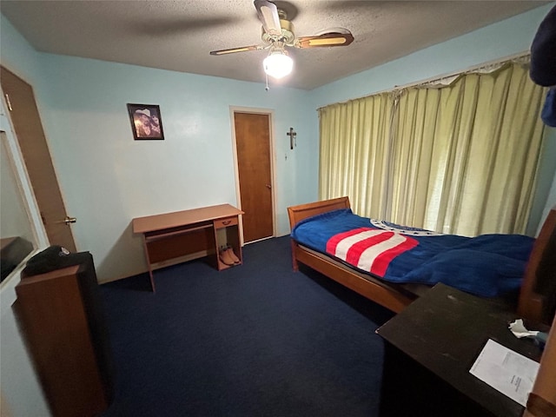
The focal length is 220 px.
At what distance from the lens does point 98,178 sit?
97.3 inches

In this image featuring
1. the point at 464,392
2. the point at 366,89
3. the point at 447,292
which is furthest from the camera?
the point at 366,89

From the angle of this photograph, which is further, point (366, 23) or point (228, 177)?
point (228, 177)

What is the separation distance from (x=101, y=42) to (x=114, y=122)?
2.55 feet

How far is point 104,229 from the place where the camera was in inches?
102

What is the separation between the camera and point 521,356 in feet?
2.63

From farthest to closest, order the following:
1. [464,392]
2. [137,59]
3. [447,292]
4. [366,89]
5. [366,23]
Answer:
[366,89], [137,59], [366,23], [447,292], [464,392]

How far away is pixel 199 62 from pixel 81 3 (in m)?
1.11

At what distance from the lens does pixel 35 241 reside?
4.45 feet

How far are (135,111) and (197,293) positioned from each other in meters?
2.18

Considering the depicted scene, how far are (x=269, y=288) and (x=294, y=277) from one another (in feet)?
1.17

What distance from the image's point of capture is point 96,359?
1.27m

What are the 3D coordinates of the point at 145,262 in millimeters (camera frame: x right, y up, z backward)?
(-1726, -707, -2891)

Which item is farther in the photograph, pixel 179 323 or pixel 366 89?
pixel 366 89

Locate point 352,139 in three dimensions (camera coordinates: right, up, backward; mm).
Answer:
(1051, 977, -3139)

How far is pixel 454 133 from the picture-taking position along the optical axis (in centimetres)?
218

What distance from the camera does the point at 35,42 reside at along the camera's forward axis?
1873 millimetres

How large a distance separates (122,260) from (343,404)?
9.09 feet

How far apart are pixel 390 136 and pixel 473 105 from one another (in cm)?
81

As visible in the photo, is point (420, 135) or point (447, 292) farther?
point (420, 135)

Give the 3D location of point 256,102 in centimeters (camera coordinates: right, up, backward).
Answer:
(-32, 158, -332)

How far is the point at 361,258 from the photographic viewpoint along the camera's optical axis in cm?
190

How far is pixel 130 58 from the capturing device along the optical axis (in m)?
2.29
